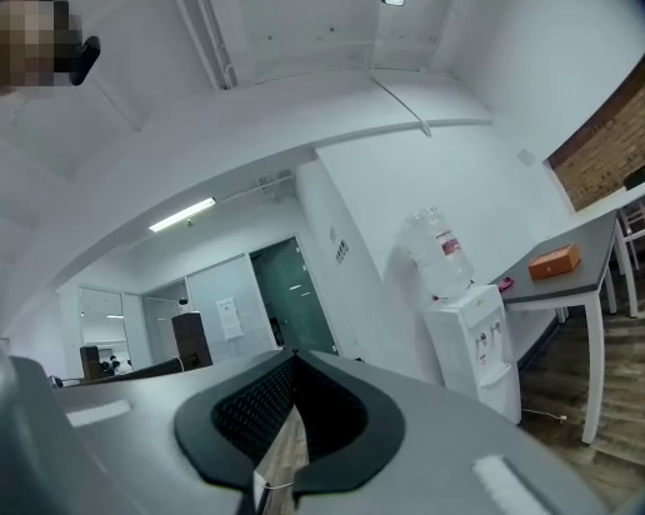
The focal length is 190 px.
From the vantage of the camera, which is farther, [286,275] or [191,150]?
[286,275]

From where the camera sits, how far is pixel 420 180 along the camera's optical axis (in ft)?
3.780

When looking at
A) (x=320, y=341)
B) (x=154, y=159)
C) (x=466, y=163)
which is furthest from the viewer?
(x=320, y=341)

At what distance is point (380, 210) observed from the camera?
1080 mm

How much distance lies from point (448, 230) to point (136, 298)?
4.147 m

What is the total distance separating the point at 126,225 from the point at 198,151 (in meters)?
0.727

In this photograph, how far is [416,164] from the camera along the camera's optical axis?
1.189 m

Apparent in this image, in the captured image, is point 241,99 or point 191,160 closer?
point 191,160

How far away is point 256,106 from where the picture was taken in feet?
4.027

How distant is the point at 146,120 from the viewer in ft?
3.899

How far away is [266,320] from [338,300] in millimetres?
1038

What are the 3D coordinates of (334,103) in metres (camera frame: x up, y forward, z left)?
(1.227, 1.273, -0.122)

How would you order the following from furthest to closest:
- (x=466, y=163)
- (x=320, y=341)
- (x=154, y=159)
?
(x=320, y=341) → (x=466, y=163) → (x=154, y=159)

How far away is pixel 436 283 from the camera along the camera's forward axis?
75.0cm

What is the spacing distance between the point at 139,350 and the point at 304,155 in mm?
3730

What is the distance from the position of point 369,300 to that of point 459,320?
0.713m

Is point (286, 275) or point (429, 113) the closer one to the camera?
point (429, 113)

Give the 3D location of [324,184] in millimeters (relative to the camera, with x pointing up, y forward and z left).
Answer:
(525, 1316, -19)

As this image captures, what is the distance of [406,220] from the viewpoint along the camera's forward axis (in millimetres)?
782

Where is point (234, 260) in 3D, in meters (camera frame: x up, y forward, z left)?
(-0.046, 2.677, 1.330)

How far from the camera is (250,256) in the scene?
282.7 centimetres

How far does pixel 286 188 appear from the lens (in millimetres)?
2943

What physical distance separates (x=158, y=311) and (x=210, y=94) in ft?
11.015
